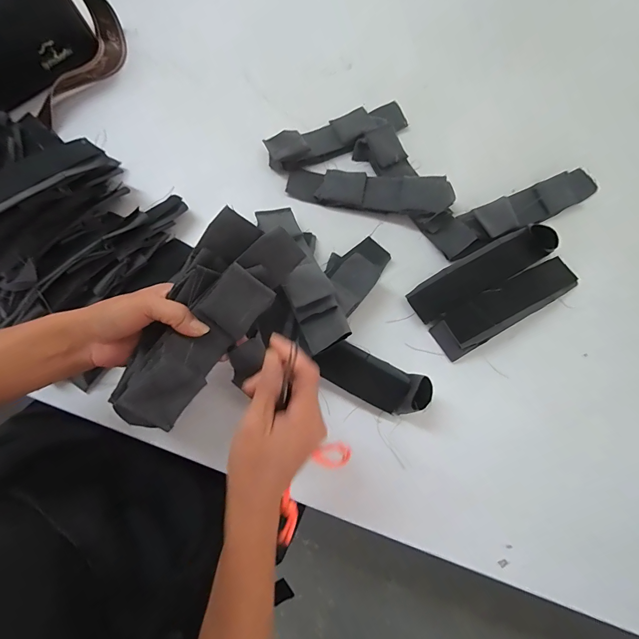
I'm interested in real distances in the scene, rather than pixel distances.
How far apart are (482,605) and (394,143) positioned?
121.2cm

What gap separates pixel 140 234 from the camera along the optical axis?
0.408m

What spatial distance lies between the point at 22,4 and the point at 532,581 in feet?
2.762

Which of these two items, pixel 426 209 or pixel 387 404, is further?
pixel 426 209

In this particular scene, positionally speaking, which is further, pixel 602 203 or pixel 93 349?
pixel 602 203

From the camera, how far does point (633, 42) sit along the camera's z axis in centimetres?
64.7

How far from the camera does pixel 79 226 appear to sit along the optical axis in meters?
0.403

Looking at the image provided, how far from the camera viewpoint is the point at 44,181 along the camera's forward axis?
360 millimetres

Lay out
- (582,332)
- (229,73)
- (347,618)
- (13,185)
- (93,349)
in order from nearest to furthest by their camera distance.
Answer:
(93,349), (13,185), (582,332), (229,73), (347,618)

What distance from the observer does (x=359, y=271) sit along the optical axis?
15.75 inches

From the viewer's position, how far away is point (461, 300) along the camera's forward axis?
41.3 cm

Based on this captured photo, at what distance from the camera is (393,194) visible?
1.460 feet

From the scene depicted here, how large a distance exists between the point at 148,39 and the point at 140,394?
53.3cm

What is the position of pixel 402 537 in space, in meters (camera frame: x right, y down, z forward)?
(0.083, 0.218, 0.363)

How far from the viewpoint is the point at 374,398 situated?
0.385m

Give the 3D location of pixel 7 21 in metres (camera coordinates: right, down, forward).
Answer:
(-0.364, -0.348, 0.424)

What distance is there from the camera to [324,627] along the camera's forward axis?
956 mm

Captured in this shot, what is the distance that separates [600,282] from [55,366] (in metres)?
0.607

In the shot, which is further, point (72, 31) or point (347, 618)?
point (347, 618)

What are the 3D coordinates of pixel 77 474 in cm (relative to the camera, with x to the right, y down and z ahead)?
(-25.8, 16.5, 38.7)

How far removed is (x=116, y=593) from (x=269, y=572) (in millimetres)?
183

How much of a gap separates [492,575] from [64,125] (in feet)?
2.432

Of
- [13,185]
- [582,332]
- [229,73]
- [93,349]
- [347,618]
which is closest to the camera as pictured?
[93,349]
